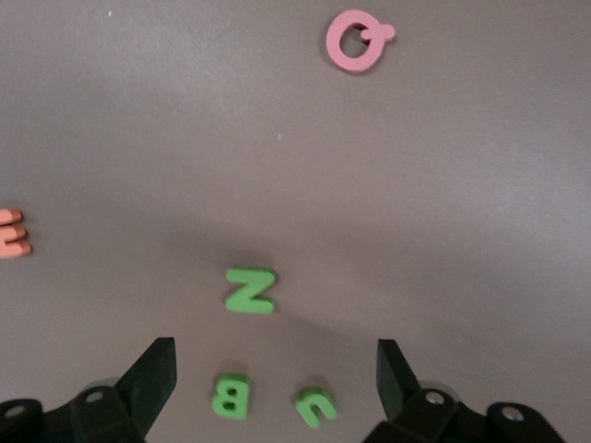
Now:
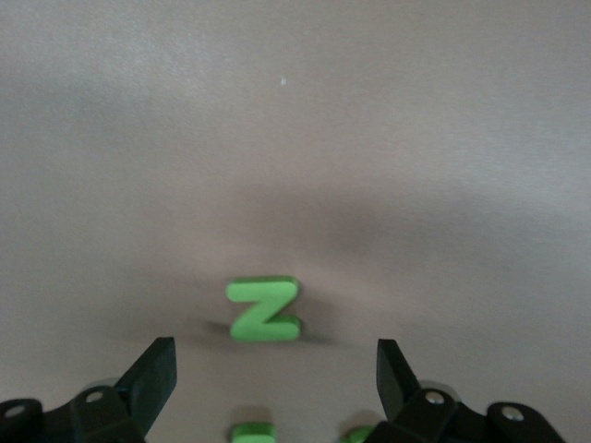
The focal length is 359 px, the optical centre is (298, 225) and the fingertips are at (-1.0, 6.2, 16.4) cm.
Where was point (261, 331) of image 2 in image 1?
[247, 305]
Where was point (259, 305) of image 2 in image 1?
[248, 286]
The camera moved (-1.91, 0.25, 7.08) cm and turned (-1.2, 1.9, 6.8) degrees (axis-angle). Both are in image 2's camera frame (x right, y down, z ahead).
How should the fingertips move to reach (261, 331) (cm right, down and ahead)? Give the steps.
Match in image 1: (247, 305)
Lens distortion: small
Without the rotation = (247, 305) rotated by (1.2, -1.9, -6.8) degrees = (244, 304)
Shift in y = 304 − 331 = -27 px
Pixels from centre = 304 − 225 = 79 px
Depth = (focal length × move down − pixels from centre × move ahead) ÷ shift = (359 × 0.25 − 79 × 7.08) ÷ (-27) = (89.75 − 559.32) ÷ (-27) = -469.57 ÷ (-27) = 17.4 cm
Right of the camera = (x − centre x) × depth ÷ focal length = (261 − 298) × 17.4 ÷ 359 = -1.8 cm
Down from the camera = (y − centre y) × depth ÷ focal length = (331 − 225) × 17.4 ÷ 359 = 5.1 cm
Offset = (right, down, depth) − fingertips = (-1.8, 5.1, 17.4) − (-1.0, 6.2, 16.4) = (-0.8, -1.1, 1.0) cm
Between the fingers? maybe
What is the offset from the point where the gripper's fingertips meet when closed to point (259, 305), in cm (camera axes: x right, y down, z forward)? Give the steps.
Match in image 1: (248, 286)
Lens distortion: small
Without the rotation = (248, 286) rotated by (1.2, -1.9, -6.8) degrees = (243, 285)
Shift in y = 285 − 305 = -20 px
Pixels from centre = 285 − 225 = 60 px
Depth = (focal length × move down − pixels from centre × move ahead) ÷ shift = (359 × 0.25 − 60 × 7.08) ÷ (-20) = (89.75 − 424.8) ÷ (-20) = -335.05 ÷ (-20) = 16.8 cm
Right of the camera = (x − centre x) × depth ÷ focal length = (259 − 298) × 16.8 ÷ 359 = -1.8 cm
Down from the camera = (y − centre y) × depth ÷ focal length = (305 − 225) × 16.8 ÷ 359 = 3.7 cm
Offset = (right, down, depth) − fingertips = (-1.8, 3.7, 16.8) − (-1.0, 6.2, 16.4) = (-0.8, -2.5, 0.4) cm
Between the fingers? no
